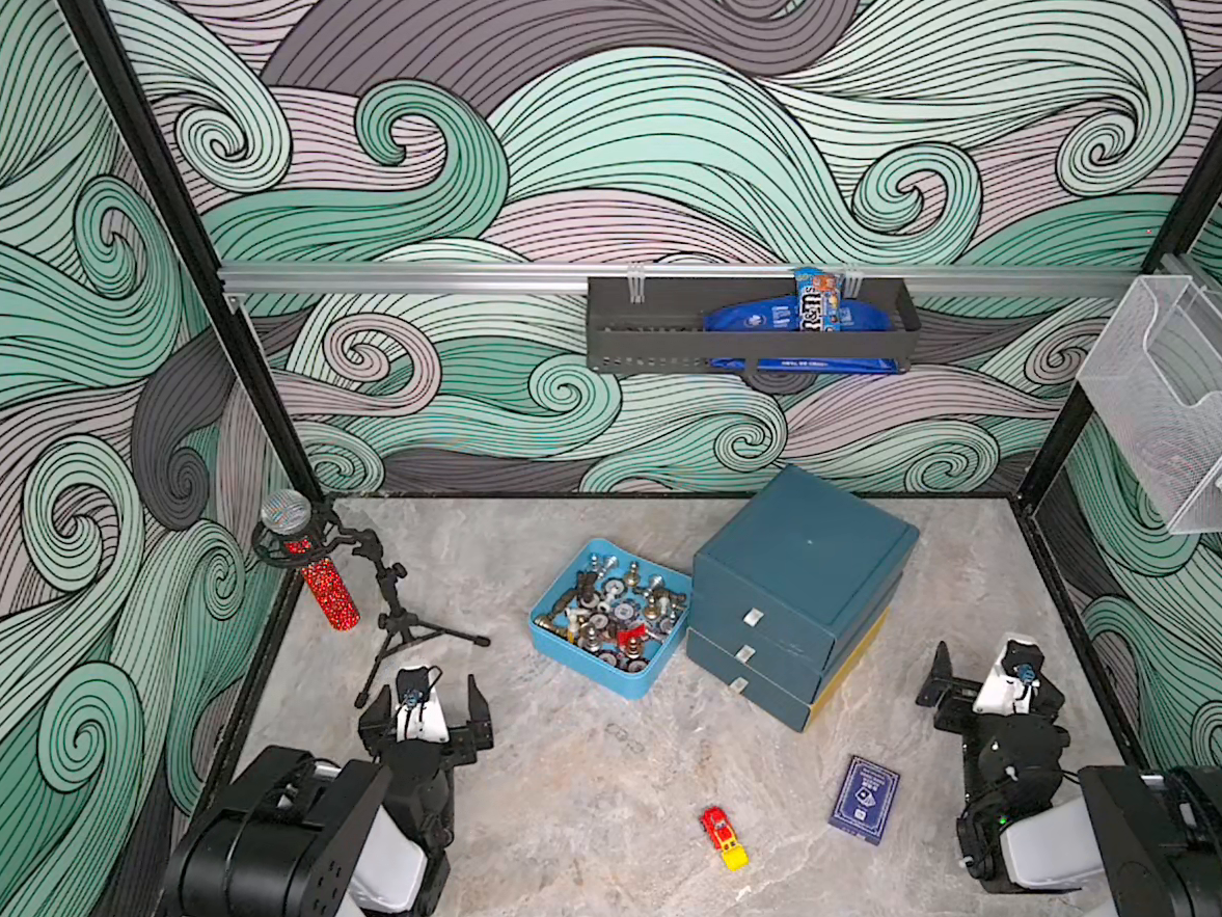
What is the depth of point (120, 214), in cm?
82.7
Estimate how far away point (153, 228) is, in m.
0.88
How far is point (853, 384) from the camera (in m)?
1.12
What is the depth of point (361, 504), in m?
1.24
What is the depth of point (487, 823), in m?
0.89
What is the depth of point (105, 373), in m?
0.80
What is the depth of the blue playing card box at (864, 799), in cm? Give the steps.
Actual size ≈ 9.2 cm
Opposite edges: (853, 836), (875, 762)
Size in pixels = sqrt((875 - 853)^2 + (836 - 762)^2) = 77 px
Focal length ≈ 750 px
Distance from the camera = focal length * actual size / size in pixels = 750 * 9.2 / 77 = 89.6 cm
